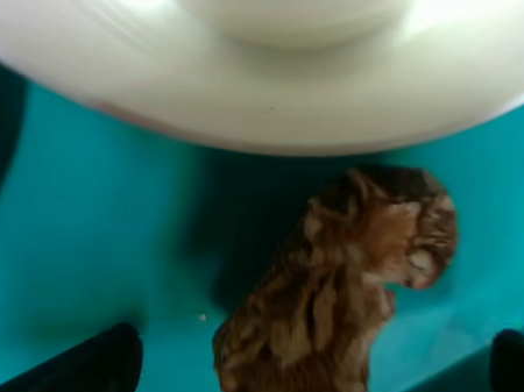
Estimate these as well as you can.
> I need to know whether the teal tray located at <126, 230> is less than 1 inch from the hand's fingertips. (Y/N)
N
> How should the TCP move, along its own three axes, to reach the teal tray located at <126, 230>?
0.048 m to the left, 0.026 m up, 0.012 m forward
